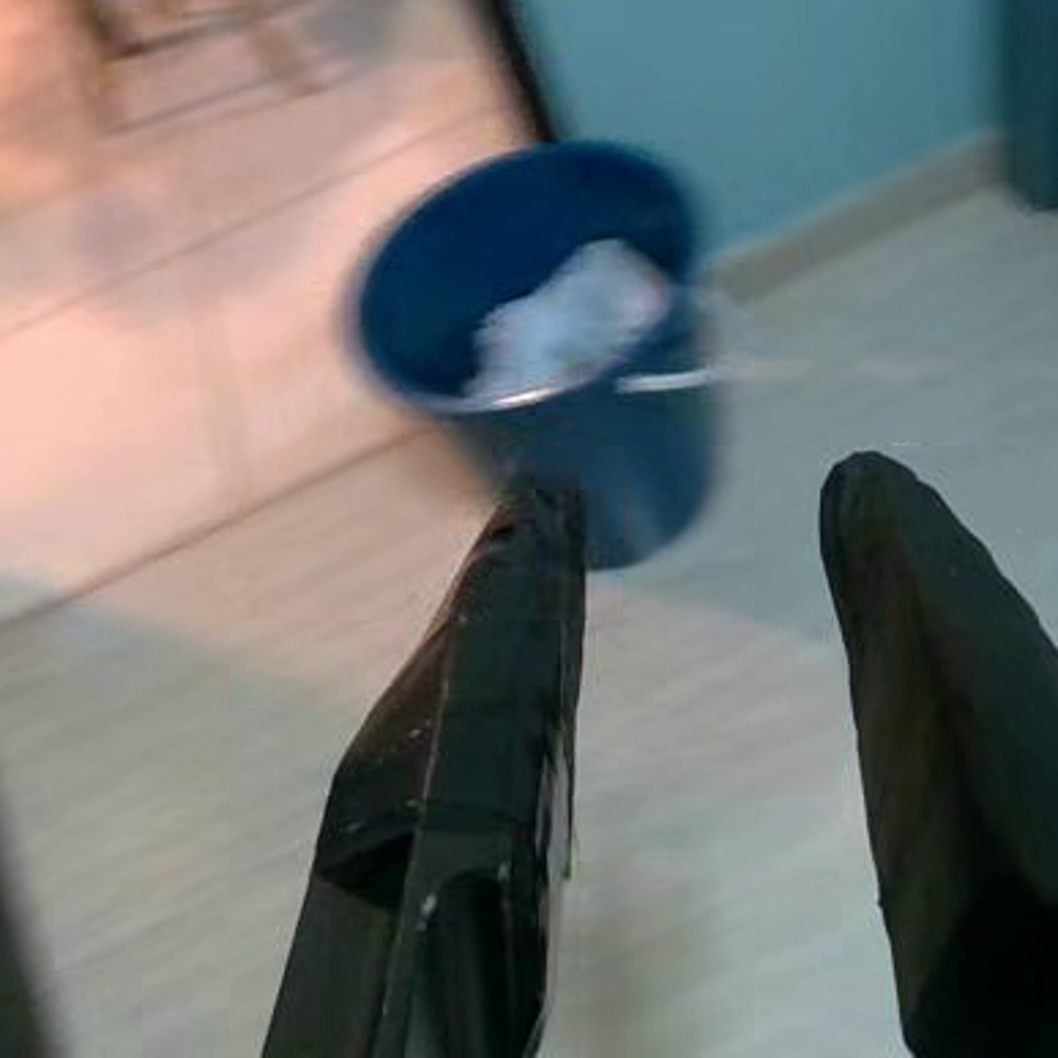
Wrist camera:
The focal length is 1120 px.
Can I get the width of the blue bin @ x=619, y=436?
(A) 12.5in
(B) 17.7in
(A) 12.5in
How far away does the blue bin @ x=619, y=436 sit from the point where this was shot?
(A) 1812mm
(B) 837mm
(B) 837mm
